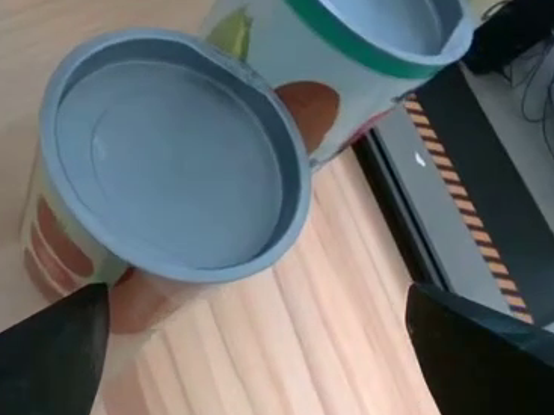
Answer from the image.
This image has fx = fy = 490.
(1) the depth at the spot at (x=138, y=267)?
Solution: 3.8 inches
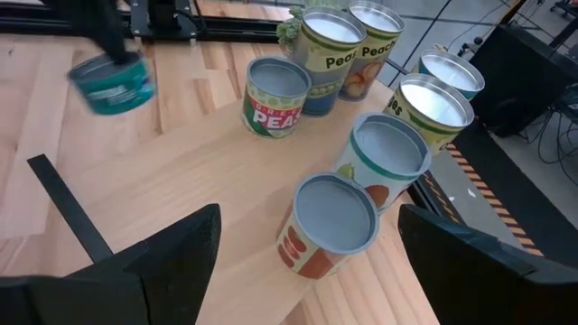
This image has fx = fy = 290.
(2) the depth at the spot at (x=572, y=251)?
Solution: 64.6 inches
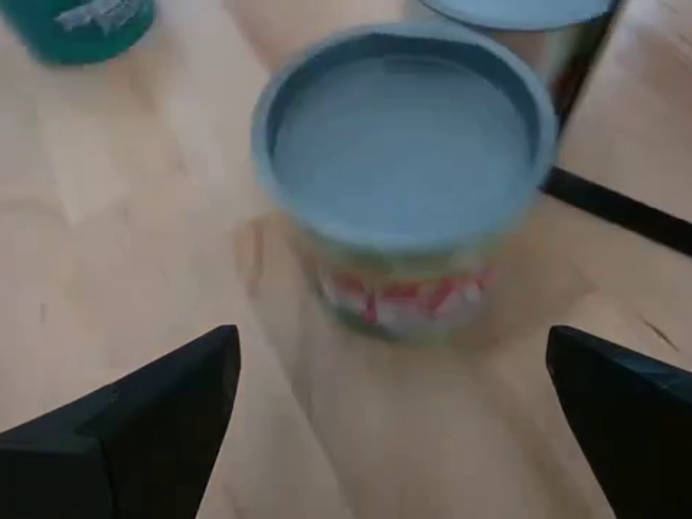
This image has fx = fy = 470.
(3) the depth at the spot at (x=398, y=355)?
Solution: 5.3 inches
